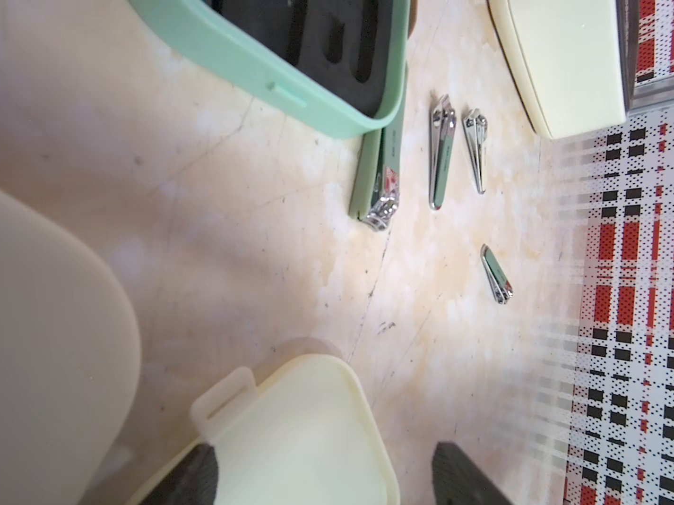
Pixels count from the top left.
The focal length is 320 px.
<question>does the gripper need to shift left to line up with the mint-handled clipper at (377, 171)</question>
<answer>No.</answer>
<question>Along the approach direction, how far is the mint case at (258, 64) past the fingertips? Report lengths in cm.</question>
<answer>Around 4.3cm.</answer>
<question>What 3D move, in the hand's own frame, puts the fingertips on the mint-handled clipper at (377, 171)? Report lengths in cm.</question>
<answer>Right: 2.5cm; up: 6.5cm; forward: 8.2cm.</answer>
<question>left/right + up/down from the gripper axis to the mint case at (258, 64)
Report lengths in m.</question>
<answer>Left: 0.018m; up: 0.098m.</answer>
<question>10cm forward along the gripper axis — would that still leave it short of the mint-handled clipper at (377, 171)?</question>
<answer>No.</answer>
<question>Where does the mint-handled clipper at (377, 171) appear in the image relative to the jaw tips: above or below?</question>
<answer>Above.</answer>
